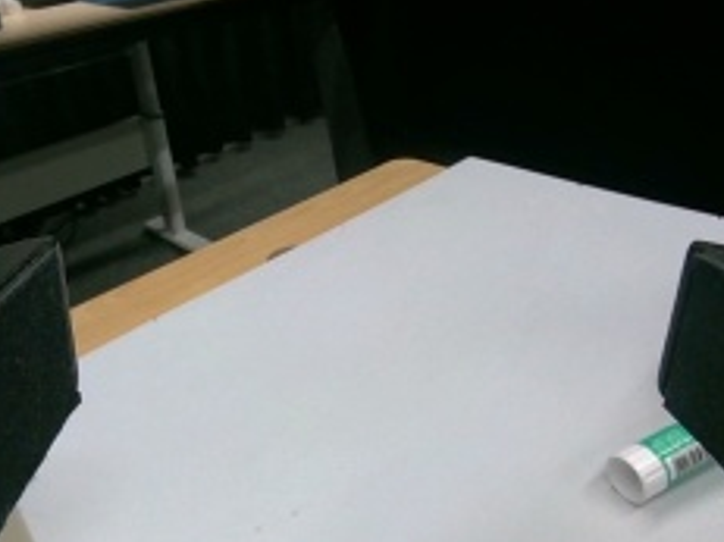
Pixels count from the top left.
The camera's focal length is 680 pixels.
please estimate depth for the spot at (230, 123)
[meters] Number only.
2.57
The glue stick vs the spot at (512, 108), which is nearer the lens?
glue stick
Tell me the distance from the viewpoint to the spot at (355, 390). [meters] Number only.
0.42
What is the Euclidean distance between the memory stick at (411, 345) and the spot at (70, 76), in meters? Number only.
Not in the image.
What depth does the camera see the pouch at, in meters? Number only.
Not found.
